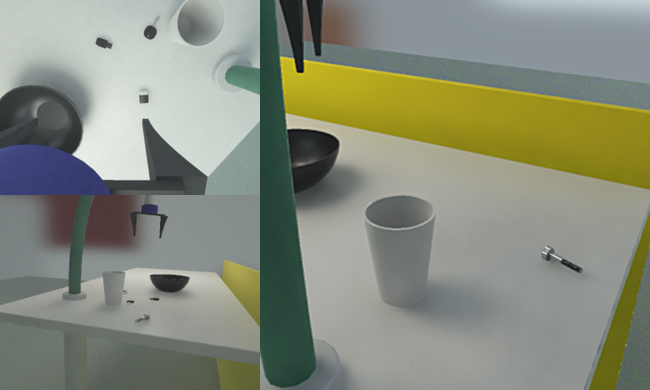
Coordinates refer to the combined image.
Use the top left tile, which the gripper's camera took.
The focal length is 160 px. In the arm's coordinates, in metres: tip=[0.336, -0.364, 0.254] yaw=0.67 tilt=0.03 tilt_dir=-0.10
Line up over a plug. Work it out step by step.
Plug: at (103, 43)
Spot straight below the gripper: (111, 78)
Gap right in the image ~ -0.015 m
Gap up in the image ~ 0.081 m
Image right, in the arm's axes = (cos(yaw), sin(yaw)) = (cos(0.67), sin(0.67)) = (0.784, 0.621)
Image up, in the arm's axes = (-sin(yaw), cos(yaw)) = (-0.621, 0.784)
Move = gap right * image right + gap up * image up = -0.015 * (0.784, 0.621) + 0.081 * (-0.621, 0.784) = (-0.062, 0.054) m
New position = tip + move = (0.336, -0.364) + (-0.062, 0.054) = (0.274, -0.310) m
Length of the move = sqrt((-0.062)**2 + 0.054**2) = 0.082 m
Lined up before moving (within 0.02 m)? 0.082 >= 0.02, so no
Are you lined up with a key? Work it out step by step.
Key: at (151, 30)
Spot straight below the gripper: (111, 78)
Gap right in the image ~ 0.093 m
Gap up in the image ~ 0.110 m
Image right, in the arm's axes = (cos(yaw), sin(yaw)) = (cos(0.67), sin(0.67)) = (0.784, 0.621)
Image up, in the arm's axes = (-sin(yaw), cos(yaw)) = (-0.621, 0.784)
Move = gap right * image right + gap up * image up = 0.093 * (0.784, 0.621) + 0.110 * (-0.621, 0.784) = (0.005, 0.144) m
New position = tip + move = (0.336, -0.364) + (0.005, 0.144) = (0.341, -0.220) m
Length of the move = sqrt(0.005**2 + 0.144**2) = 0.144 m
Lined up (within 0.02 m)? 0.144 >= 0.02, so no
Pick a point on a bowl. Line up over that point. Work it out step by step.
Bowl: at (49, 114)
Spot straight below the gripper: (111, 78)
Gap right in the image ~ -0.159 m
Gap up in the image ~ -0.092 m
Image right, in the arm's axes = (cos(yaw), sin(yaw)) = (cos(0.67), sin(0.67)) = (0.784, 0.621)
Image up, in the arm's axes = (-sin(yaw), cos(yaw)) = (-0.621, 0.784)
Move = gap right * image right + gap up * image up = -0.159 * (0.784, 0.621) + (-0.092) * (-0.621, 0.784) = (-0.068, -0.171) m
New position = tip + move = (0.336, -0.364) + (-0.068, -0.171) = (0.268, -0.535) m
Length of the move = sqrt((-0.068)**2 + (-0.171)**2) = 0.184 m
Lined up before moving (within 0.02 m)? 0.184 >= 0.02, so no
